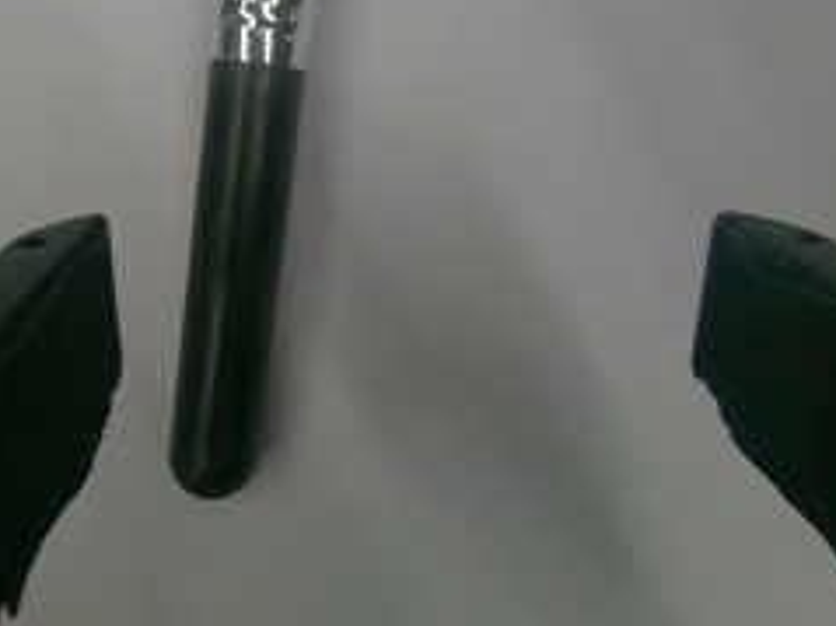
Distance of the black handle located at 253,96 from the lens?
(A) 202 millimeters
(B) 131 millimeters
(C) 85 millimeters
(B) 131 millimeters

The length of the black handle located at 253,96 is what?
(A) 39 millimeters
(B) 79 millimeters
(B) 79 millimeters

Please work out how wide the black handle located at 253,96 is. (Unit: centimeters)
1.6 centimeters

